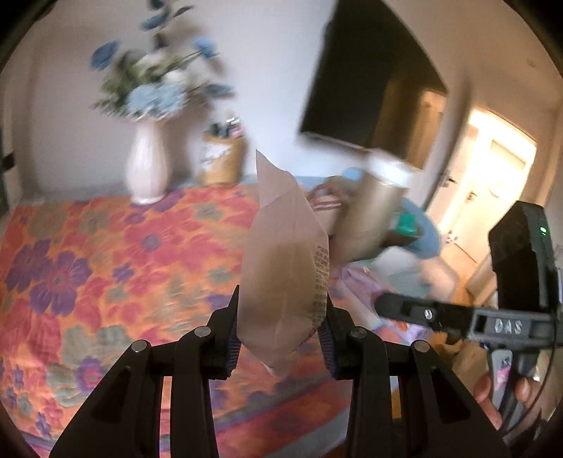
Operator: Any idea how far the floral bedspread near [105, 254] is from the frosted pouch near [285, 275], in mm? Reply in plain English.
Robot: A string stretched from the floral bedspread near [105, 254] to the frosted pouch near [285, 275] would measure 287 mm.
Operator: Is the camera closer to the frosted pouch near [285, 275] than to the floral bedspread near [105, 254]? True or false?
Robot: True.
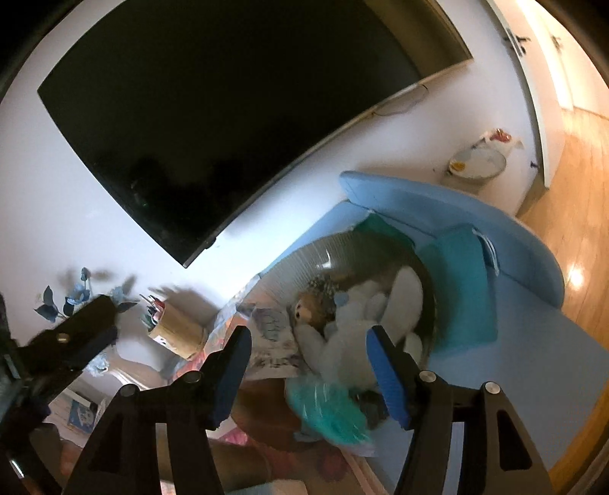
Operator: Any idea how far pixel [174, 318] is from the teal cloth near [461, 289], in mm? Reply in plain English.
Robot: A string stretched from pixel [174, 318] to the teal cloth near [461, 289] would measure 513 mm.
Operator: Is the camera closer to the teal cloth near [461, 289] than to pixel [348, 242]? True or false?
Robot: True.
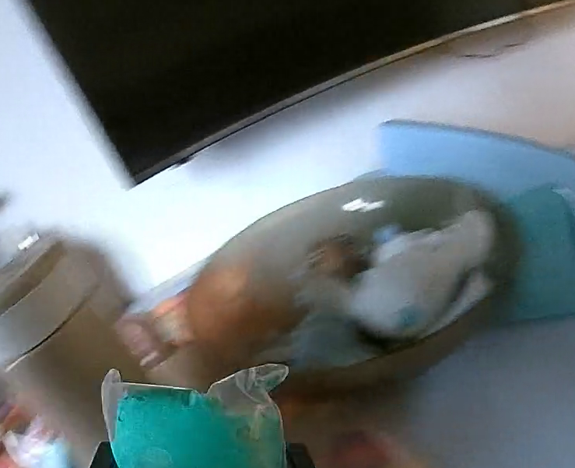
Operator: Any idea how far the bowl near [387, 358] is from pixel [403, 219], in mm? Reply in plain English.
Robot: A string stretched from the bowl near [387, 358] to pixel [403, 219] would measure 171 mm.
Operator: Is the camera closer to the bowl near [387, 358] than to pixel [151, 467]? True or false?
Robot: False.
